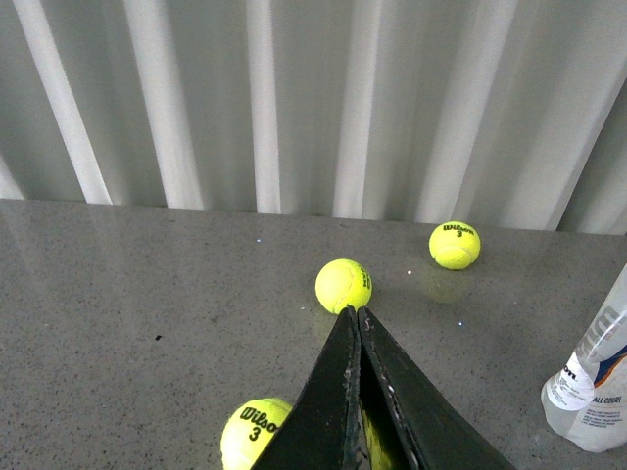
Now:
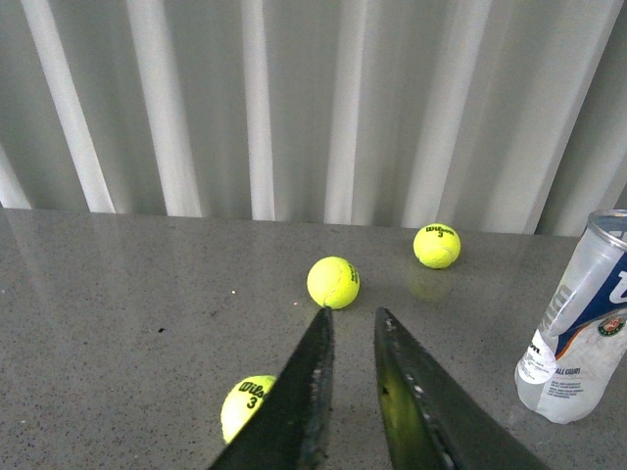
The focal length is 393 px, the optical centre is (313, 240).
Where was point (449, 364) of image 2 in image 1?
[468, 380]
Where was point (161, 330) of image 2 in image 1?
[158, 337]
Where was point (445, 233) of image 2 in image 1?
[464, 232]
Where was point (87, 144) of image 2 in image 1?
[80, 132]
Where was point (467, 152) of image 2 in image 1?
[489, 143]
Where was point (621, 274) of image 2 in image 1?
out of view
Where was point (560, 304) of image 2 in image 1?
[604, 327]
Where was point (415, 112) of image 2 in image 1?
[434, 99]
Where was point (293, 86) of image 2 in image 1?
[302, 70]
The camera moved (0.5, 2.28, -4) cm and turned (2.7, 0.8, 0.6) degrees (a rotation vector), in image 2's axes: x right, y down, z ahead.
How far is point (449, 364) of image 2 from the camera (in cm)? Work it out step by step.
Match in image 1: (468, 380)
Lens distortion: small
With the camera's turn undone = (468, 380) rotated by (-2.7, -0.8, -0.6) degrees = (466, 399)
Shift in y = 399 - 364 = 35 px
Pixels from centre = 399 - 240 = 159 px
Depth = (focal length · move down - pixels from centre · move ahead) / shift = (393 · 2.28 - 159 · (-4)) / 35 = (896.04 - (-636)) / 35 = 1532.04 / 35 = 43.8 cm
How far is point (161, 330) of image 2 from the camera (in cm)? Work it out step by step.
Match in image 1: (158, 337)
Lens distortion: small
With the camera's turn undone = (158, 337) rotated by (-2.7, -0.8, -0.6) degrees = (151, 359)
Shift in y = 359 - 330 = 29 px
Pixels from centre = 359 - 240 = 119 px
Depth = (focal length · move down - pixels from centre · move ahead) / shift = (393 · 2.28 - 119 · (-4)) / 29 = (896.04 - (-476)) / 29 = 1372.04 / 29 = 47.3 cm
